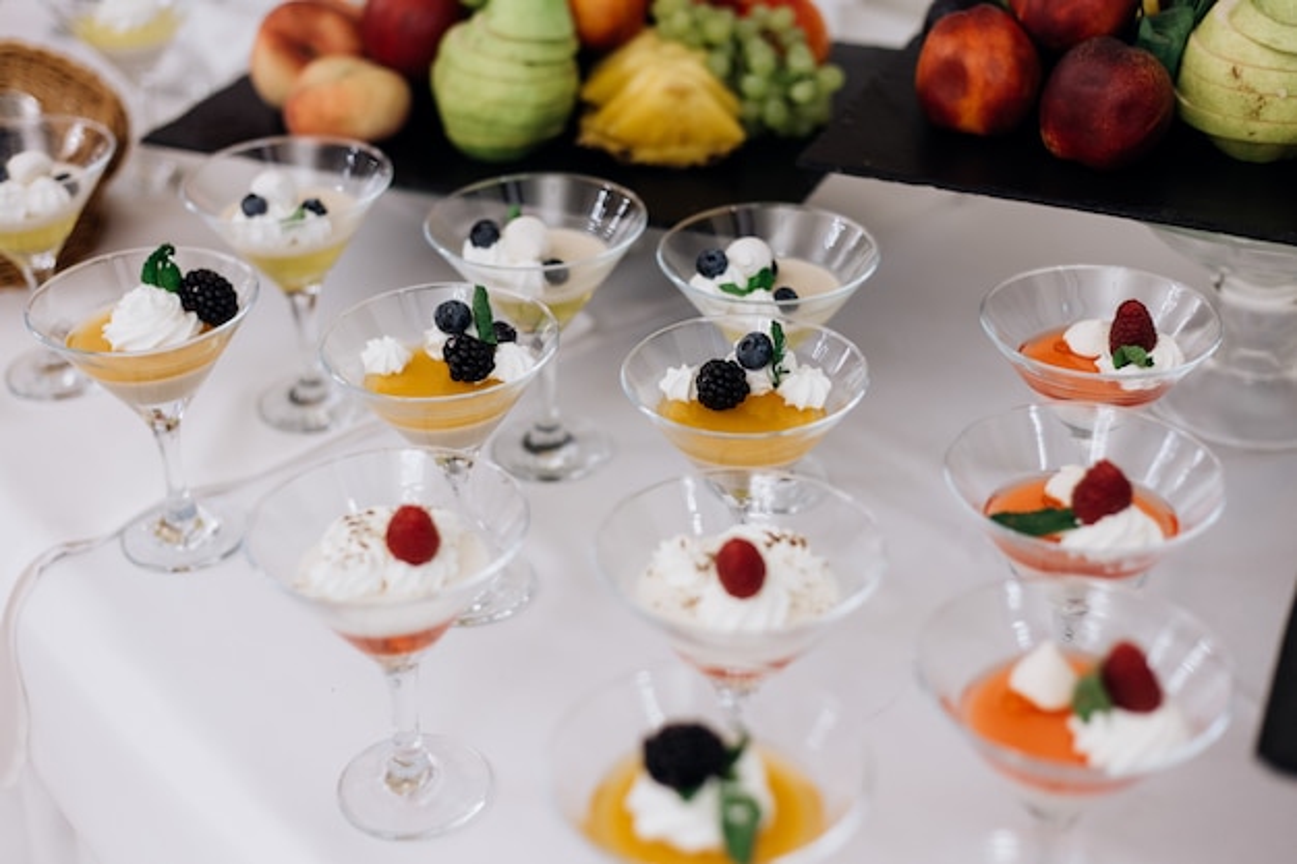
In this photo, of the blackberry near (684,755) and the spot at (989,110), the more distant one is the spot at (989,110).
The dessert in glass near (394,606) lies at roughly 77.3 cm from the camera.
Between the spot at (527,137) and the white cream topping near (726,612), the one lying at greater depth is the spot at (527,137).
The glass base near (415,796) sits 83.6 cm from the camera.
